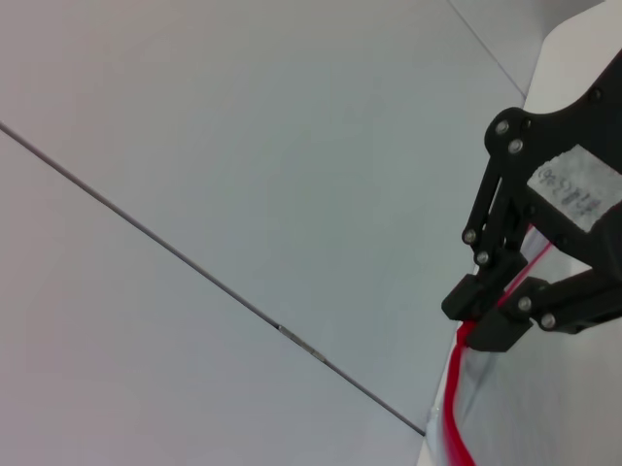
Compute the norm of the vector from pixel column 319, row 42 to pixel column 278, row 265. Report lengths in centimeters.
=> approximately 17.6 centimeters
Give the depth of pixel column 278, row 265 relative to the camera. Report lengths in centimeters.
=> approximately 41.3 centimeters
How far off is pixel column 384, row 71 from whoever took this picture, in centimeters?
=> approximately 49.4 centimeters
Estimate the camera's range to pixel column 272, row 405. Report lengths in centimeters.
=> approximately 40.0 centimeters
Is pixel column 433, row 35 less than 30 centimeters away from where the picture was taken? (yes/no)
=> no
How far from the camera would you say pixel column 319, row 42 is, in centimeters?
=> approximately 45.4 centimeters
